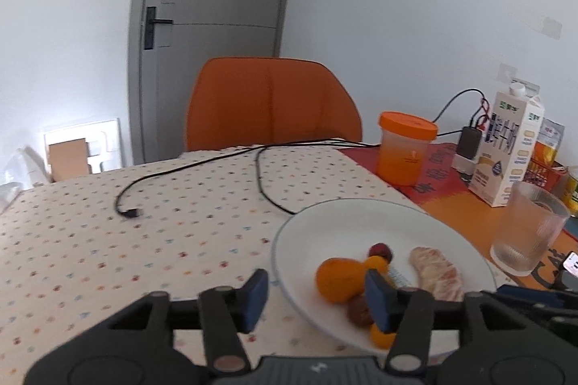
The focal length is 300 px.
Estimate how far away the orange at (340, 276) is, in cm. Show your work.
Real span ≈ 3.7 cm
Edges: (340, 258), (340, 303)
Span in pixels = 303 - 258 = 45 px
Depth = focal length * real span / span in pixels = 300 * 3.7 / 45 = 24.7 cm
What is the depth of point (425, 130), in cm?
44.6
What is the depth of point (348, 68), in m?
1.208
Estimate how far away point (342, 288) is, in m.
0.229
